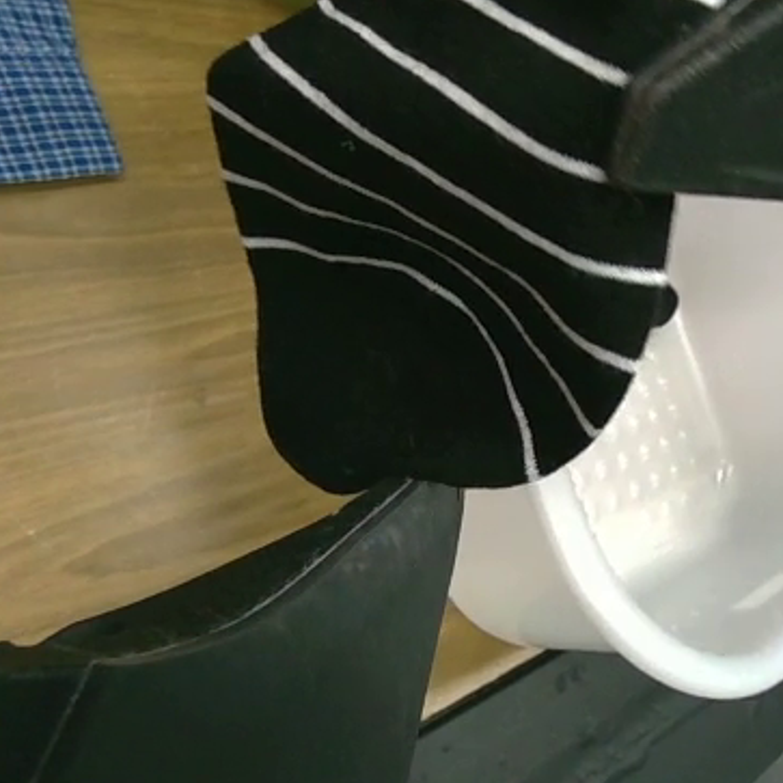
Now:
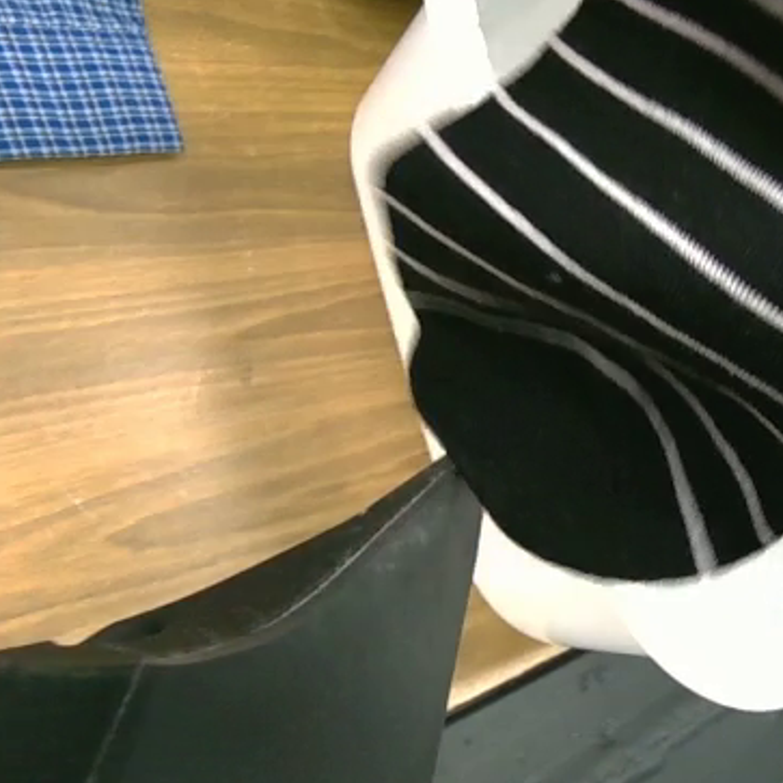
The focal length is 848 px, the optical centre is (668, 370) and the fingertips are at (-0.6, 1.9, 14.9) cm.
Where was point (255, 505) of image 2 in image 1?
[215, 526]
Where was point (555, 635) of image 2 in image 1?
[528, 636]
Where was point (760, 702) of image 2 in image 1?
[731, 686]
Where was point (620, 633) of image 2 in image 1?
[587, 626]
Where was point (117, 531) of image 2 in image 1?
[74, 560]
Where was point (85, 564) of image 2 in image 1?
[42, 594]
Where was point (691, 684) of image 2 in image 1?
[664, 677]
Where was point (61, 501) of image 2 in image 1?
[14, 532]
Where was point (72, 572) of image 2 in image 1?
[28, 604]
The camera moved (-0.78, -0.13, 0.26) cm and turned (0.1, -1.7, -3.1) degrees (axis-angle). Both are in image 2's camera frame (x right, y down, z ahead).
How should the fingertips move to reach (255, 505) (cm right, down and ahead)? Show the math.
In image 1: (215, 526)
Lens distortion: small, but there's too little parallax to triangulate reliably
Depth by eye ≈ 33.9 cm
Right of the camera ≈ -16.7 cm
Down from the camera ≈ 5.5 cm
Offset = (right, down, depth) - fingertips = (-16.7, 5.5, 33.9) - (-0.6, 1.9, 14.9) = (-16.1, 3.6, 19.0) cm
Between the fingers? no
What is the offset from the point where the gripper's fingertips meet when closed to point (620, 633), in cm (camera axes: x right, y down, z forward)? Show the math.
In image 1: (587, 626)
Lens distortion: small
Without the rotation = (587, 626) rotated by (-0.1, 1.7, 3.1) degrees = (599, 623)
Shift in x = 599 - 620 = -21 px
Pixels from centre = 599 - 668 = -69 px
Depth = (focal length × move right - pixels from centre × move ahead) / shift = (848 × (-0.78) - (-69) × 0.26) / (-21) = (-661.44 - (-17.94)) / (-21) = -643.5 / (-21) = 30.6 cm
Right of the camera = (x - centre x) × depth / focal length = (620 - 668) × 30.6 / 848 = -1.7 cm
Down from the camera = (y - centre y) × depth / focal length = (633 - 370) × 30.6 / 848 = 9.5 cm
Offset = (right, down, depth) - fingertips = (-1.7, 9.5, 30.6) - (-0.6, 1.9, 14.9) = (-1.1, 7.6, 15.7) cm
Between the fingers? no
